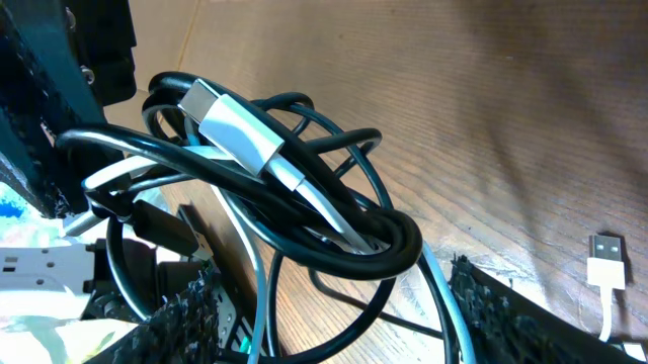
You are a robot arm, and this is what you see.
<question>How much distance separates the camera from the USB plug near x=604, y=252?
a. 7.8 cm
b. 37.0 cm
c. 17.0 cm</question>
<answer>c</answer>
<question>Which is nearer in depth, pixel x=419, y=61 or pixel x=287, y=181?
a. pixel x=419, y=61
b. pixel x=287, y=181</question>
<answer>b</answer>
<question>How far back from the lens is pixel x=290, y=285?
a. 23.3 cm
b. 36.0 cm</question>
<answer>b</answer>
<question>how far is the USB plug near x=604, y=252 from pixel x=290, y=285 in real life
a. 27.5 cm
b. 47.4 cm
c. 140.9 cm
d. 81.7 cm</question>
<answer>a</answer>
<question>how much behind pixel x=465, y=134 is pixel x=398, y=99
a. 5.2 cm
b. 1.4 cm
c. 2.7 cm
d. 9.9 cm</question>
<answer>a</answer>
<question>how far away is pixel x=123, y=325 from the camera in this shot
a. 35.6 cm
b. 14.2 cm
c. 22.4 cm
d. 56.4 cm</question>
<answer>a</answer>
<question>Does pixel x=68, y=86 fall at a range of less than 14 cm from the camera?
a. No
b. Yes</question>
<answer>b</answer>
<question>what is distance between pixel x=287, y=181 and pixel x=465, y=134
a. 19.4 cm
b. 36.3 cm</question>
<answer>a</answer>
